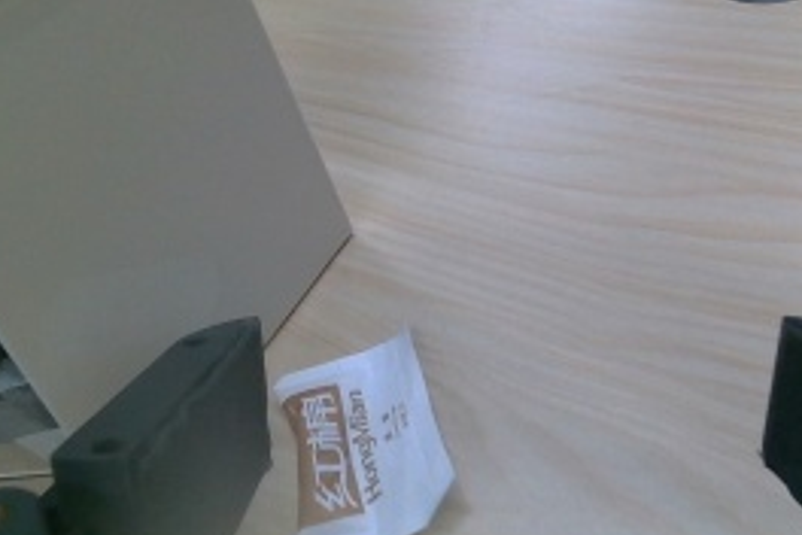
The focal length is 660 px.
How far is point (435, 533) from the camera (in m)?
0.18
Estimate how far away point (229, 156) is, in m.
0.19
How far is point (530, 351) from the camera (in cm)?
21.0
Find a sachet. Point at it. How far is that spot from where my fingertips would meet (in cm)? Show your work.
Where the fingertips would meet: at (509, 363), depth ~ 11.2 cm
Sachet: at (366, 454), depth ~ 19.9 cm
Ahead = object depth - fingertip depth = 19.9 - 11.2 = 8.7 cm
Right of the fingertips ~ -3.6 cm
Down from the fingertips ~ 3.4 cm
Distance = sqrt(ahead**2 + right**2 + down**2) = sqrt(8.7**2 + (-3.6)**2 + 3.4**2) = 10.0 cm
